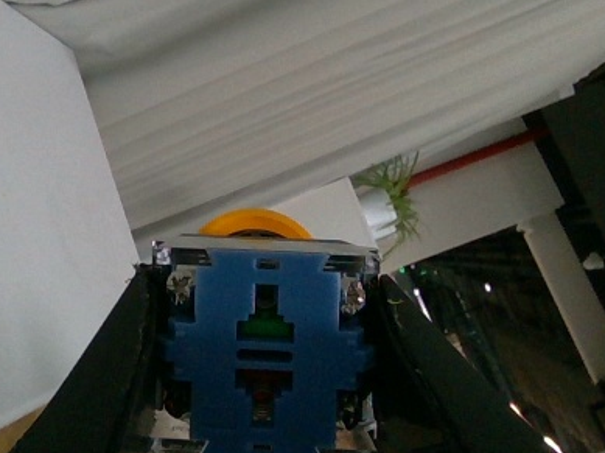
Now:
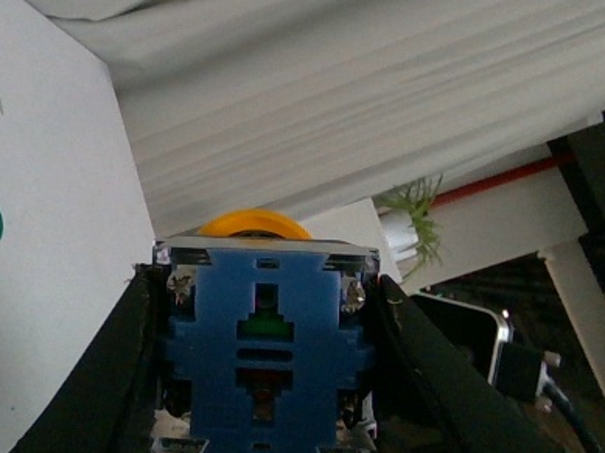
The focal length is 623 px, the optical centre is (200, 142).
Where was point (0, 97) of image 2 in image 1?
out of view
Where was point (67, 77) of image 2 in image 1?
[30, 62]
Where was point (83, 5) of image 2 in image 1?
out of view
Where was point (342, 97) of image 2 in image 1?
[312, 75]
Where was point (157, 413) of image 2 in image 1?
on the gripper
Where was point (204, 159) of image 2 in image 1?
[177, 143]
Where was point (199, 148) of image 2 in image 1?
[171, 132]
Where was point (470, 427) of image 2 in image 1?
on the gripper
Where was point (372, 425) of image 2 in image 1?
on the gripper
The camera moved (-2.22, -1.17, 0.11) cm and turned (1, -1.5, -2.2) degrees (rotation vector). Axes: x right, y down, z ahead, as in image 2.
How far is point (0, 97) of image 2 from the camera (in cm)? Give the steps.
In image 1: out of view, so can't triangulate
Estimated depth ≈ 61.7 cm
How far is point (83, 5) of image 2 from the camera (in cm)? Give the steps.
In image 1: out of view, so can't triangulate
Estimated depth ≈ 76.1 cm
